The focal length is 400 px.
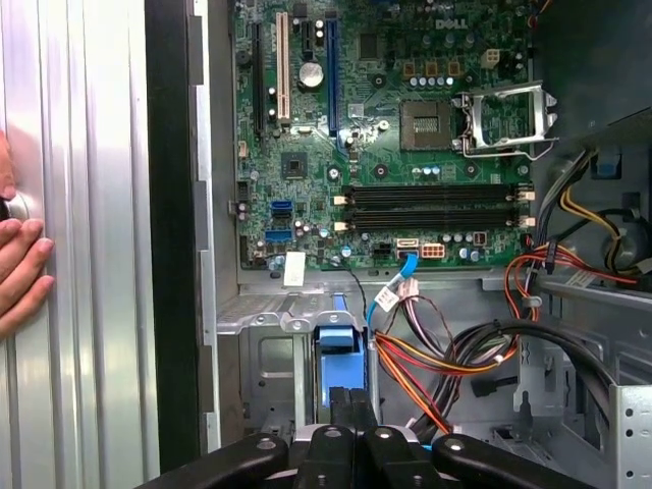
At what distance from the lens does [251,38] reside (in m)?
0.33

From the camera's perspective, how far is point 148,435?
1.187 ft

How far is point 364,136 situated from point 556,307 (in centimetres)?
19.9

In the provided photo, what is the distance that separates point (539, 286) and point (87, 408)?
40.3 centimetres

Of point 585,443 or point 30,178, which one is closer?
point 585,443

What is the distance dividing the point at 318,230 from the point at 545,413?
22.2 centimetres

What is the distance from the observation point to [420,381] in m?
0.34

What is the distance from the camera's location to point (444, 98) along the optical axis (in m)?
0.33

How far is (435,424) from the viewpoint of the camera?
0.28 m

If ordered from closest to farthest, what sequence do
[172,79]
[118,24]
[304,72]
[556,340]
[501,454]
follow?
[501,454] < [172,79] < [556,340] < [304,72] < [118,24]

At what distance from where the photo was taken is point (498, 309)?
348 millimetres

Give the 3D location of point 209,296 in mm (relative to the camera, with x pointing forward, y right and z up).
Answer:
(188, -54, -22)

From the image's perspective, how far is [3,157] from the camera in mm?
340

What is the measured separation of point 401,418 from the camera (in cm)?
35.5

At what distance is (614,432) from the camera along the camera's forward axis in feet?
0.64

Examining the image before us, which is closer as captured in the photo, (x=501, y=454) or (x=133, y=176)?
(x=501, y=454)

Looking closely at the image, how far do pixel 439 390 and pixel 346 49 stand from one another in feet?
0.92

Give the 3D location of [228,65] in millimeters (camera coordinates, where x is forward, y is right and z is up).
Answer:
(325, -79, 149)

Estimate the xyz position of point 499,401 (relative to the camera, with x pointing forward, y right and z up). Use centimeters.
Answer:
(35.5, 15.4, -13.5)

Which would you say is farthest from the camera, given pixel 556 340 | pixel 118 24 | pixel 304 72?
pixel 118 24

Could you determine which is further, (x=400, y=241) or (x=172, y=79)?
(x=400, y=241)

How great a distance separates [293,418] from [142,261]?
0.636 feet

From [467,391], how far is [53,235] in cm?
39.5
